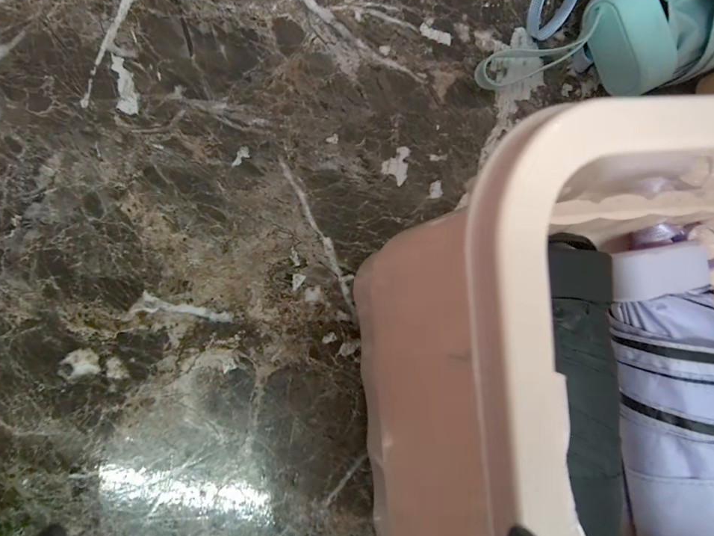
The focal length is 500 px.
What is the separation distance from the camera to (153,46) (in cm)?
21.9

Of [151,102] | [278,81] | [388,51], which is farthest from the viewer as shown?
[388,51]

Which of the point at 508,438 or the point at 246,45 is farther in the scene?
the point at 246,45

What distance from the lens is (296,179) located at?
0.241 m

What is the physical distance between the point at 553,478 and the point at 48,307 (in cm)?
19.4

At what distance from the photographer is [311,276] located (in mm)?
242

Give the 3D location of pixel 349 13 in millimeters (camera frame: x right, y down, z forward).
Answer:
(-6, -120, 254)

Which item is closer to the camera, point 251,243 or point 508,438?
point 508,438

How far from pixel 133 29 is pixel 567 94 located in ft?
0.763

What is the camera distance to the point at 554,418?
12.0 centimetres

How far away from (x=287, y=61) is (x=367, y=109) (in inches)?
1.79

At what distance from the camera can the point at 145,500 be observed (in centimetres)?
21.0

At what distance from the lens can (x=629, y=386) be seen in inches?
9.94

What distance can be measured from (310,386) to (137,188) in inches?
4.62

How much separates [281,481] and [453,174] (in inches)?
6.62

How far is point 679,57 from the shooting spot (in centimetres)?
28.6

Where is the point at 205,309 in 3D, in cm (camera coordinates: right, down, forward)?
(-7.0, 1.8, 22.3)

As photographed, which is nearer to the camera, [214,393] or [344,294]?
[214,393]

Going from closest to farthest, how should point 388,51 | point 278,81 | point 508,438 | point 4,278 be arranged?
point 508,438, point 4,278, point 278,81, point 388,51

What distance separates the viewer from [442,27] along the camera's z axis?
273mm

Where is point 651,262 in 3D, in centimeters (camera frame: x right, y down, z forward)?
(12.9, -0.2, 24.7)

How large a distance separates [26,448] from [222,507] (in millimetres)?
88

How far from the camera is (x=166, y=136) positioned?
219 millimetres
